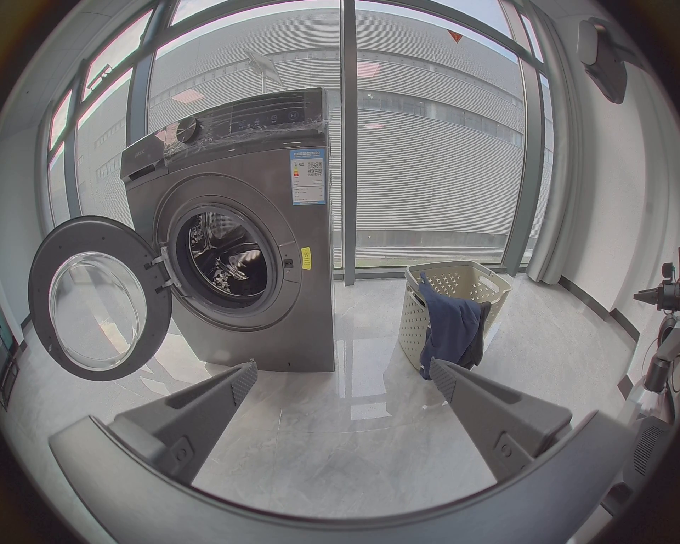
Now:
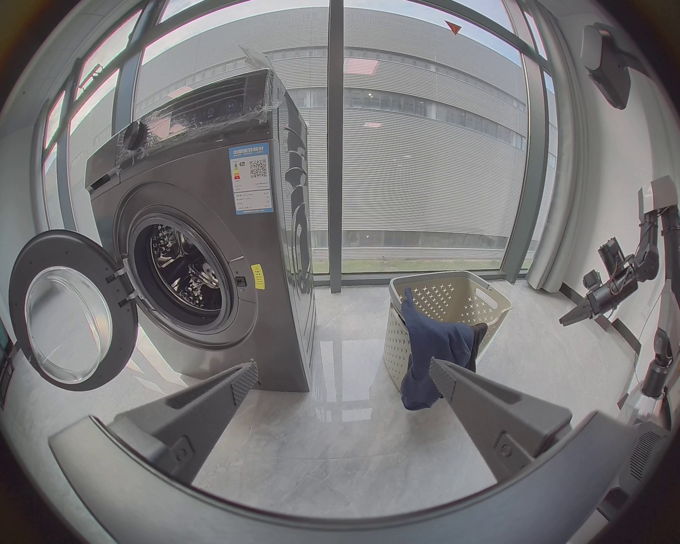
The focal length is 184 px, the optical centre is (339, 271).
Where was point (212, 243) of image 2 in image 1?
[264, 230]
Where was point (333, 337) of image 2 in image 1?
[351, 324]
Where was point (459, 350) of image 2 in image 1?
[469, 320]
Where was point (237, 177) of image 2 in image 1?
[296, 174]
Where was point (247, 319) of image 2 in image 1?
[289, 299]
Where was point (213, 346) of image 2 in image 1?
[248, 329]
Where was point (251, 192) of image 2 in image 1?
[308, 187]
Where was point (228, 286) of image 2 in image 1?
[275, 268]
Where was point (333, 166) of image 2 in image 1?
[349, 168]
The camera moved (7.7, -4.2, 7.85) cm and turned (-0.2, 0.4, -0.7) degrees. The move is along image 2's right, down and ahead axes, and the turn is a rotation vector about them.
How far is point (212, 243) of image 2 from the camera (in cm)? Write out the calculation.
Match in image 1: (264, 230)
Lens distortion: too large to triangulate
Depth by eye ≈ 31.1 cm
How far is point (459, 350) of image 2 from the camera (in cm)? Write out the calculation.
Match in image 1: (469, 320)
Lens distortion: too large to triangulate
Depth by eye ≈ 35.6 cm
